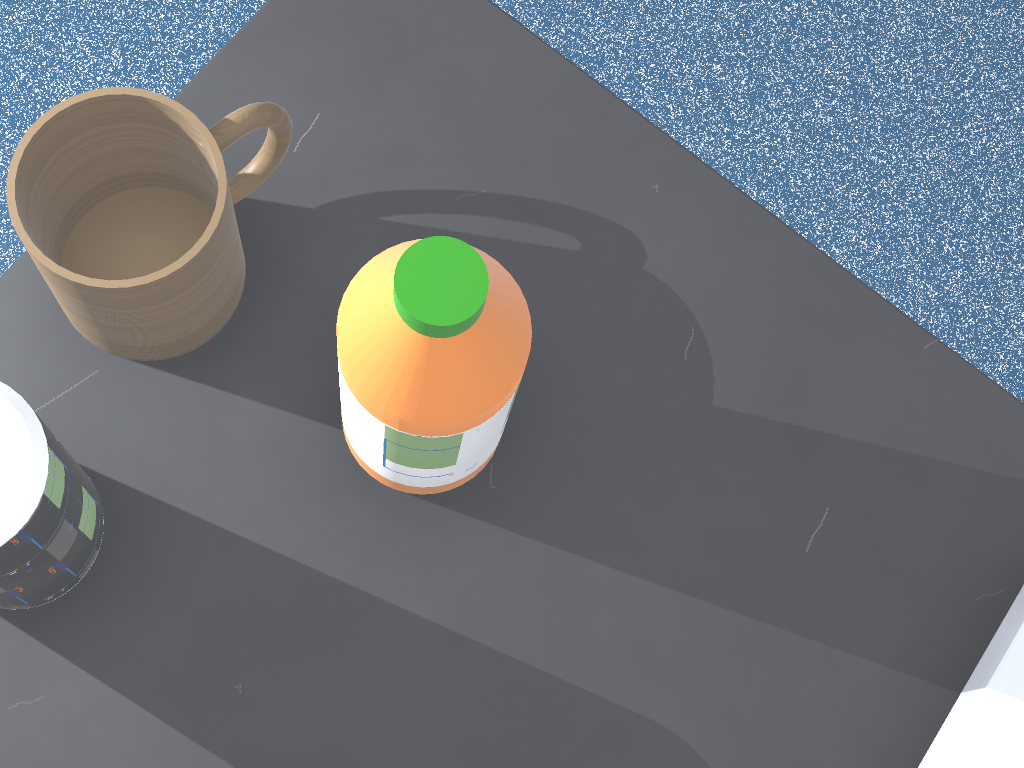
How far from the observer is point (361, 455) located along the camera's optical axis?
0.629 m

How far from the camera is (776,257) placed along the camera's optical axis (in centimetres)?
69.2

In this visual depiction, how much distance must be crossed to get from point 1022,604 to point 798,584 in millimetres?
91

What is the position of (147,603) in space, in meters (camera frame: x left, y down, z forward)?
(0.146, 0.088, 0.628)

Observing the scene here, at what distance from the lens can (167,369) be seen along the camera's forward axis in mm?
654

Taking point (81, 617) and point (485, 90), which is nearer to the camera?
point (81, 617)

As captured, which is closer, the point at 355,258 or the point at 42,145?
the point at 42,145

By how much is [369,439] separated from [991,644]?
0.274 metres

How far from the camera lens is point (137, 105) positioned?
1.946 feet

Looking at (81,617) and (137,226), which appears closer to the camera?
(81,617)

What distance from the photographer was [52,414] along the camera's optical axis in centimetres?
64.5

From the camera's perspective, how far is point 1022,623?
2.065 ft

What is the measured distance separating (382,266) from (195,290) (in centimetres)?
10.0

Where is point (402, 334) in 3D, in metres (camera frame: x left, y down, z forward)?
(0.036, -0.016, 0.511)

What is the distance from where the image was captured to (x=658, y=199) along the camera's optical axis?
2.278 ft

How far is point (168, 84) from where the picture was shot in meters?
1.405

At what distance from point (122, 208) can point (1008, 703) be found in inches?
16.41

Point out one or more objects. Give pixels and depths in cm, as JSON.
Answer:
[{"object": "bottle", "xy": [429, 362], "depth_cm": 51.5}]
